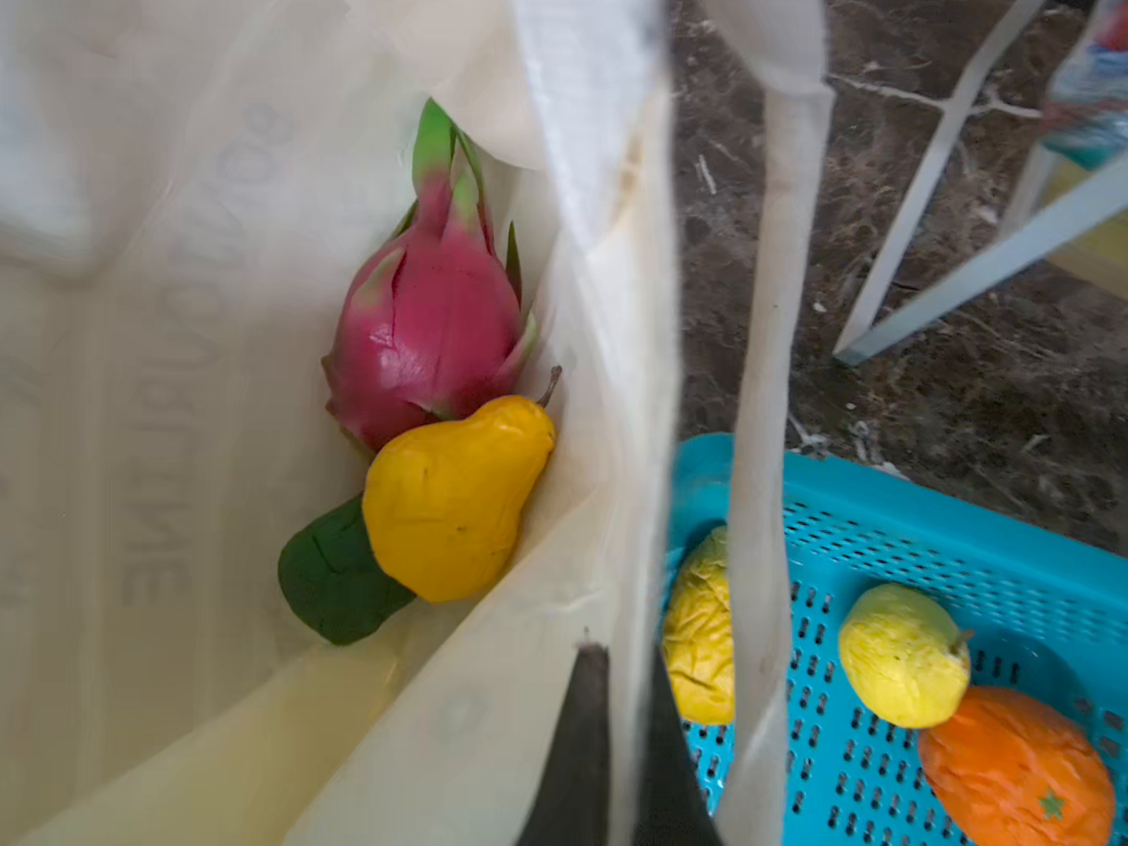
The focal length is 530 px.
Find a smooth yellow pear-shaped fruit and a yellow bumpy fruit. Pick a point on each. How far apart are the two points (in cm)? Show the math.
Smooth yellow pear-shaped fruit: pixel (906, 663), depth: about 23.1 cm
Yellow bumpy fruit: pixel (696, 624), depth: about 24.1 cm
Gap across the image: about 9.2 cm
Depth gap = 24.1 - 23.1 = 1.0 cm
Distance = sqrt(gap across the image^2 + depth gap^2) = sqrt(9.2^2 + 1.0^2) = 9.3 cm
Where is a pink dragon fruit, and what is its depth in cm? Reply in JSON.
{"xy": [434, 339], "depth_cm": 22.8}
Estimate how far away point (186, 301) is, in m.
0.217
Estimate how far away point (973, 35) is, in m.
0.341
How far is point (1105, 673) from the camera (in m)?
0.245
